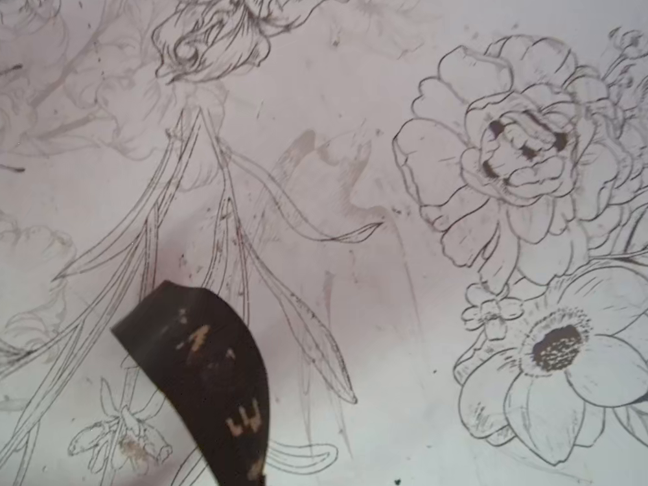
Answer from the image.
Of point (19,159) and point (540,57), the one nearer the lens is point (19,159).
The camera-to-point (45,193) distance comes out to 17.1cm.
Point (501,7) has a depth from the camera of 23.0cm.
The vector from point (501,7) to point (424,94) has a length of 5.7cm.
